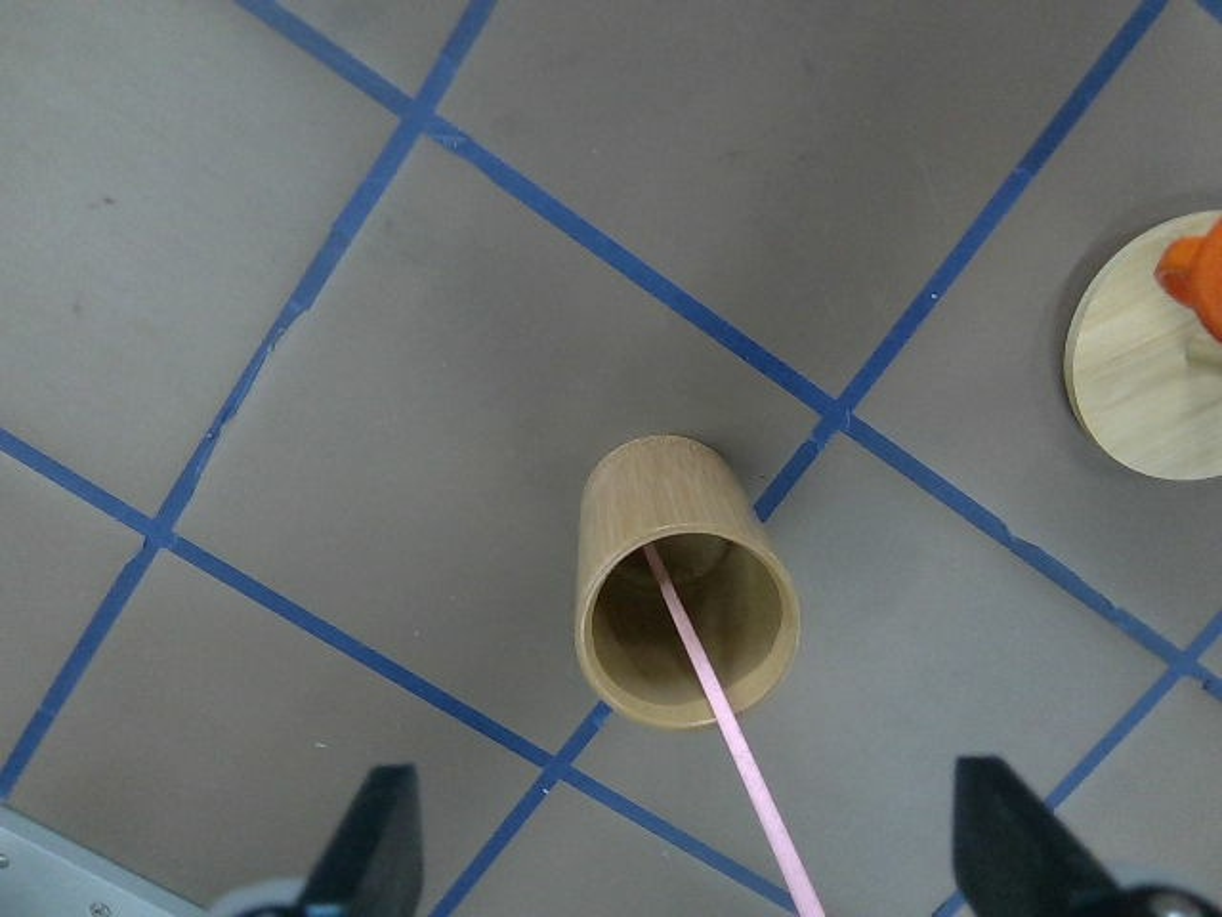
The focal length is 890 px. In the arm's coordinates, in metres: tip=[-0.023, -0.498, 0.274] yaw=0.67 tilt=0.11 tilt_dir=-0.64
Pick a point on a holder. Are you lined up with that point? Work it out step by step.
Holder: at (650, 488)
Where the gripper would land: (635, 525)
Error right in the image ≈ 0.007 m
Error up in the image ≈ 0.005 m
Image right, in the arm's axes = (cos(yaw), sin(yaw)) = (cos(0.67), sin(0.67)) = (0.784, 0.621)
Image up, in the arm's axes = (-sin(yaw), cos(yaw)) = (-0.621, 0.784)
Move = error right × image right + error up × image up = 0.007 × (0.784, 0.621) + 0.005 × (-0.621, 0.784) = (0.002, 0.008) m
Target = tip + move = (-0.023, -0.498) + (0.002, 0.008) = (-0.021, -0.490) m
Distance to move = √(0.002² + 0.008²) = 0.008 m
Lined up (within 0.02 m)? 0.008 < 0.02, so yes
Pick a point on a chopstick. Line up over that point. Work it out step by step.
Chopstick: at (751, 776)
Where the gripper would land: (635, 525)
Error right in the image ≈ 0.035 m
Error up in the image ≈ -0.077 m
Image right, in the arm's axes = (cos(yaw), sin(yaw)) = (cos(0.67), sin(0.67)) = (0.784, 0.621)
Image up, in the arm's axes = (-sin(yaw), cos(yaw)) = (-0.621, 0.784)
Move = error right × image right + error up × image up = 0.035 × (0.784, 0.621) + (-0.077) × (-0.621, 0.784) = (0.075, -0.039) m
Target = tip + move = (-0.023, -0.498) + (0.075, -0.039) = (0.052, -0.537) m
Distance to move = √(0.075² + (-0.039)²) = 0.085 m
Lined up to begin with (within 0.02 m)? 0.085 ≥ 0.02, so no
